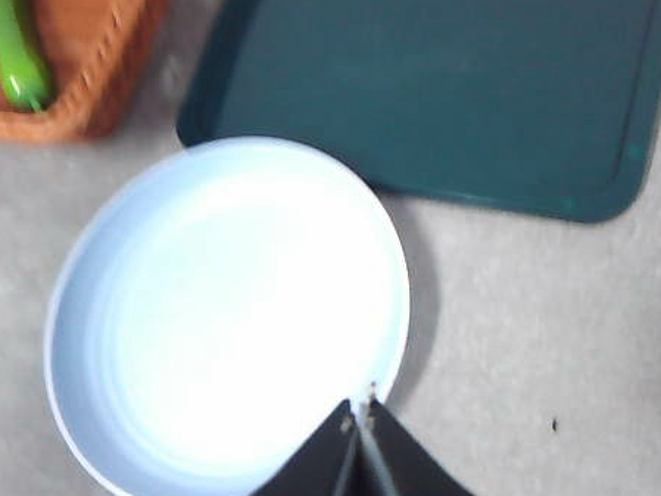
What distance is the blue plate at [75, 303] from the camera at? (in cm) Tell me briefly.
About 37.9 cm.
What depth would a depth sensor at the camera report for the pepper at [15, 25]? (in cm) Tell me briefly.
44.9 cm.
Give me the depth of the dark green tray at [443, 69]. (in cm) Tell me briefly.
Somewhere near 37.7 cm.
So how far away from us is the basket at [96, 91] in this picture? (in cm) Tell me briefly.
The basket at [96, 91] sits about 38.1 cm away.
